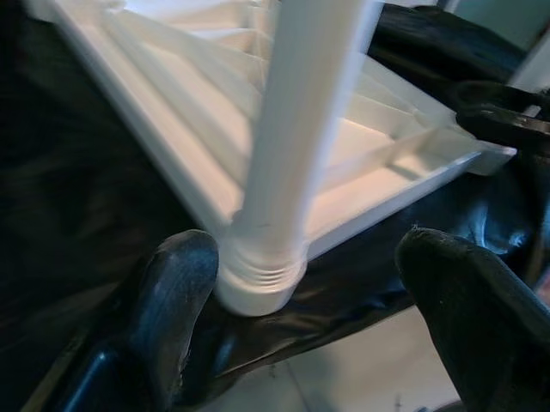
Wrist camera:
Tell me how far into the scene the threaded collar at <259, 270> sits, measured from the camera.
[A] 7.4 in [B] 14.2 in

A

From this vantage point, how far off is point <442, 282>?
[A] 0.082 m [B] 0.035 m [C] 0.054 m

A

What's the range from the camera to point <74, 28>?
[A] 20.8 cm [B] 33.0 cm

B

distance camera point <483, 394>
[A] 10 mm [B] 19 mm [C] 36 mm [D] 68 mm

D

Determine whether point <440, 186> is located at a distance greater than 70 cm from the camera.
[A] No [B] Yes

A

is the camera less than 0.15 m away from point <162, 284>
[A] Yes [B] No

A

